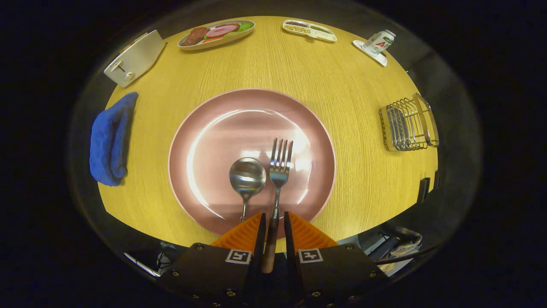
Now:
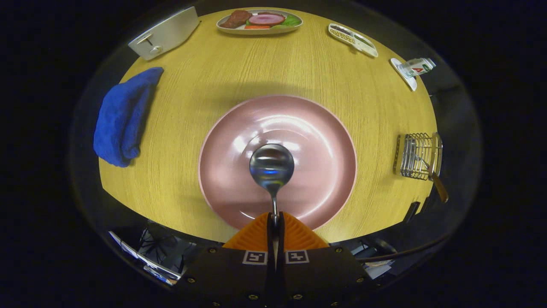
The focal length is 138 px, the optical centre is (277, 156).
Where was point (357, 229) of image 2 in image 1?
[363, 221]
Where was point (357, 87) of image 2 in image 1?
[318, 71]
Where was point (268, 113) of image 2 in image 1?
[225, 111]
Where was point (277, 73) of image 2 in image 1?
[232, 76]
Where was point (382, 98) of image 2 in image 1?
[349, 77]
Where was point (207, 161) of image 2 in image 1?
[176, 168]
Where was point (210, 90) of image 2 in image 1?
[176, 104]
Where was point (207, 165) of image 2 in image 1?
[177, 172]
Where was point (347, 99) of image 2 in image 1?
[308, 84]
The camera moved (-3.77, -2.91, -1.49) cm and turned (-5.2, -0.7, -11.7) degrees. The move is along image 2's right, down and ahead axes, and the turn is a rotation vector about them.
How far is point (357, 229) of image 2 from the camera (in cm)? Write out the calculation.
Same point in image 1: (363, 221)
Lens distortion: too large to triangulate
Depth by eye ≈ 20.4 cm
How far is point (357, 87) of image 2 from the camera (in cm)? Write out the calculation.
Same point in image 1: (318, 71)
Lens distortion: too large to triangulate
Depth by eye ≈ 19.9 cm
